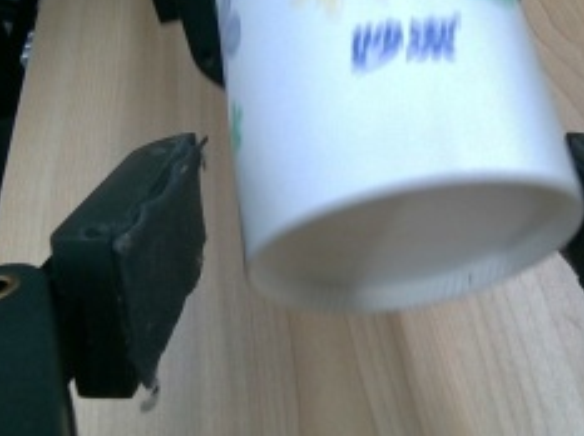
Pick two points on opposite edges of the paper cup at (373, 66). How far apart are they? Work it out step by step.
Physical span ≈ 5.1 cm
Edges: (225, 86), (529, 47)
Span in the image = sqrt((529 - 225)^2 + (86 - 47)^2) = 306 px
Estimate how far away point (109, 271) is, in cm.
6.6
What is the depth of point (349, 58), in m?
0.080
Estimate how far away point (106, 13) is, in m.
0.291
